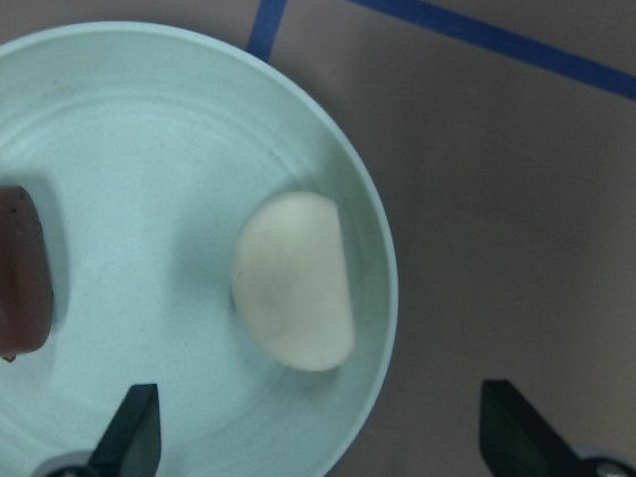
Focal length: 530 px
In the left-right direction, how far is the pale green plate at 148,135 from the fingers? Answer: 0.06 m left, roughly.
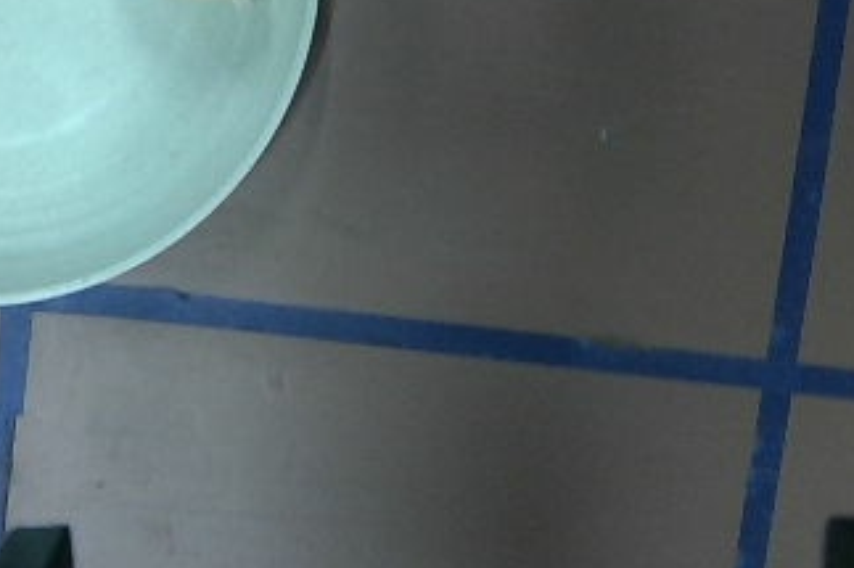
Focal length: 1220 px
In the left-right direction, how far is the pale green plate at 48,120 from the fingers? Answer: 0.10 m left, roughly.
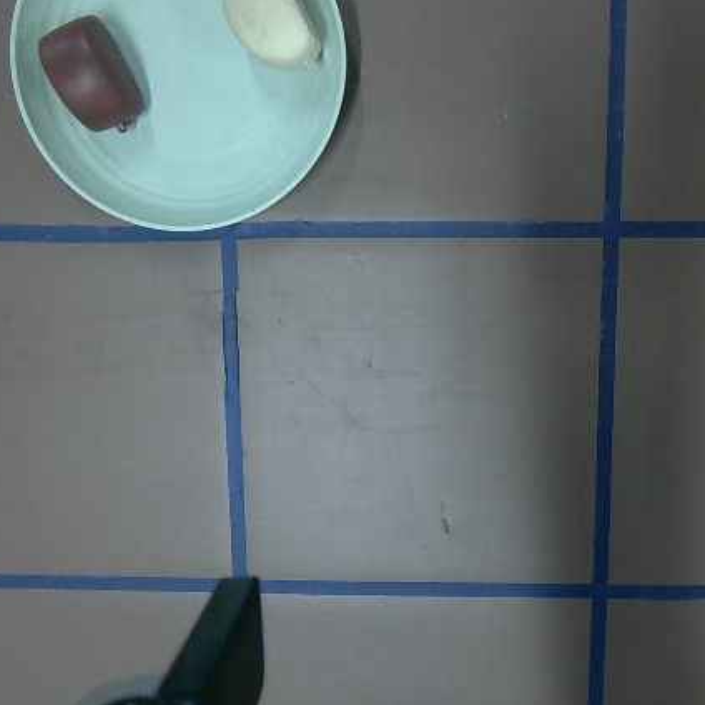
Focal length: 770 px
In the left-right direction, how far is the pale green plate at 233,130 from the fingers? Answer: 0.14 m left, roughly.
